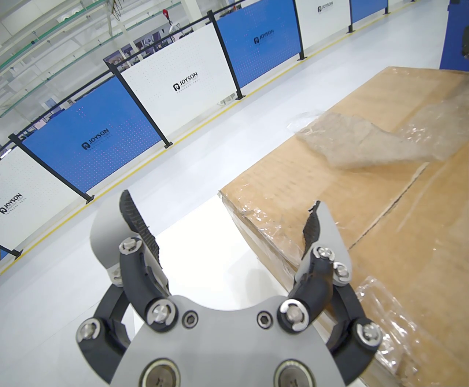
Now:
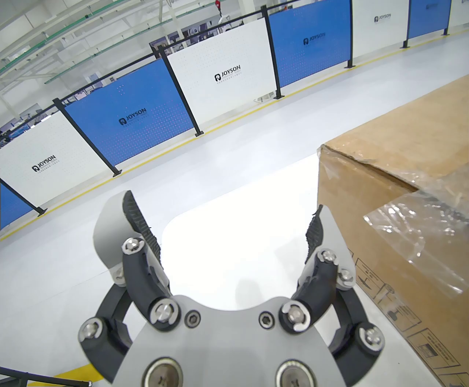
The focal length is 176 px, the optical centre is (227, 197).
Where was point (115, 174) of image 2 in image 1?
[87, 201]
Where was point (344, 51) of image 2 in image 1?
[294, 44]
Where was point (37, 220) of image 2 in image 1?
[15, 263]
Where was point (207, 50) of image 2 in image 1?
[164, 60]
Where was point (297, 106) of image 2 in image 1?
[258, 104]
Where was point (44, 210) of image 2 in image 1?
[19, 252]
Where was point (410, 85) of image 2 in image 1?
[360, 68]
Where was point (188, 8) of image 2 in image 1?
[138, 20]
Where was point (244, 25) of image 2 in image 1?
[194, 32]
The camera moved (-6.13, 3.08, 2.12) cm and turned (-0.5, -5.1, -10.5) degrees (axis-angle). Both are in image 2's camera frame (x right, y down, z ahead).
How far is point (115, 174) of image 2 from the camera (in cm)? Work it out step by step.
In image 1: (87, 201)
Lens distortion: too large to triangulate
Depth by eye ≈ 257.6 cm
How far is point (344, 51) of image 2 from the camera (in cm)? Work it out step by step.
In image 1: (294, 44)
Lens distortion: too large to triangulate
Depth by eye ≈ 260.5 cm
